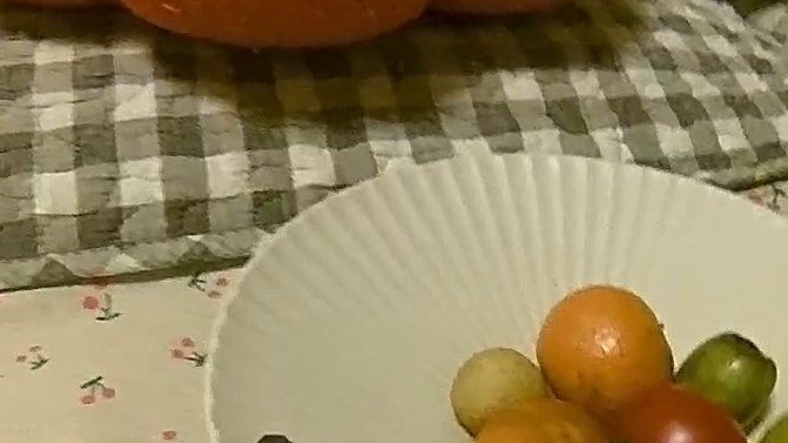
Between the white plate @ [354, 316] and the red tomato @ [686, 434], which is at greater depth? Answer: The white plate is further.
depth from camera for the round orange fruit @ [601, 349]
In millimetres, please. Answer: It's 236 millimetres away.
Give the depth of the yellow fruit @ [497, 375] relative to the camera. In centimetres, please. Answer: I'd estimate 23.7 centimetres.
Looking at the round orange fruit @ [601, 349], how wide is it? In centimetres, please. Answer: I'd estimate 3.6 centimetres.
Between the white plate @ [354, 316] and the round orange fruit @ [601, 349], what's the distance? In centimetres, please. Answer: My estimate is 7.1 centimetres.
